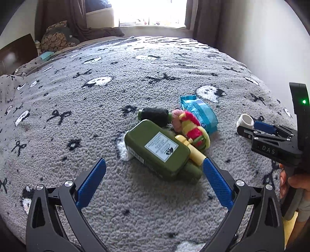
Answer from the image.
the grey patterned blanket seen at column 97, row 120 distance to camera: 0.199 m
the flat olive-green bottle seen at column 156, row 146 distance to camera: 0.137 m
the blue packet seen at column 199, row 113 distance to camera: 0.197 m
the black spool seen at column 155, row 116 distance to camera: 0.182 m
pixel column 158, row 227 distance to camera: 0.095 m
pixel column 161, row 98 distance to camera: 0.247 m
